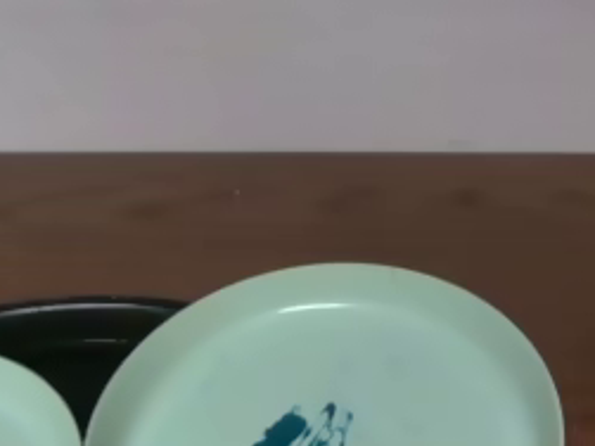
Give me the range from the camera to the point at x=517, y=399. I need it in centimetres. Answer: ~30.4 centimetres
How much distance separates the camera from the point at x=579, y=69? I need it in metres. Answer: ~0.603 metres
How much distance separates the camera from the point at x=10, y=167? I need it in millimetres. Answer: ~606 millimetres
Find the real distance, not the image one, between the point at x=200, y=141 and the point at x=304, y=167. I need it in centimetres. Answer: ~8.9 centimetres
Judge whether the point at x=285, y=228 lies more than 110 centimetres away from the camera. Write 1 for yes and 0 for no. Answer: 0
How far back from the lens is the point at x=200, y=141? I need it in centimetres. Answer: ~62.4 centimetres
